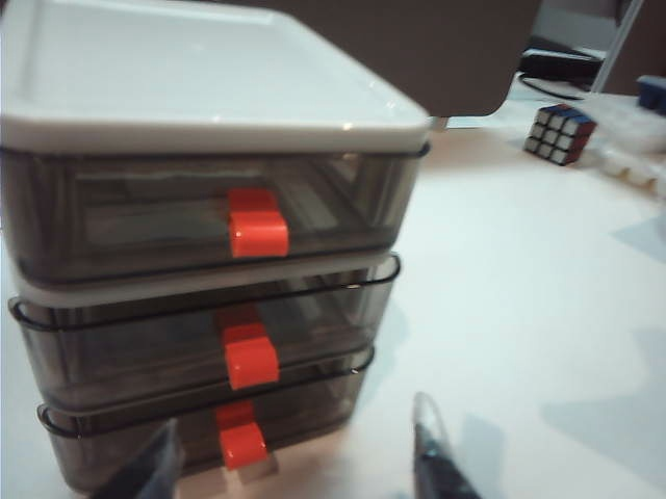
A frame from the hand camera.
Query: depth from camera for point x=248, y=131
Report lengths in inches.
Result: 5.3in
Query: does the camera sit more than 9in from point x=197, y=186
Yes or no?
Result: no
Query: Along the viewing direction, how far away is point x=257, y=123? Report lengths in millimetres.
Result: 135mm
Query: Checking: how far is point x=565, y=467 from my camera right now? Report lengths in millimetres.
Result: 241mm
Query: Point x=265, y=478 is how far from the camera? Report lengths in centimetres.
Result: 21.0cm
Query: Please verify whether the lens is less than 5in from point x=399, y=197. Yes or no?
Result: no
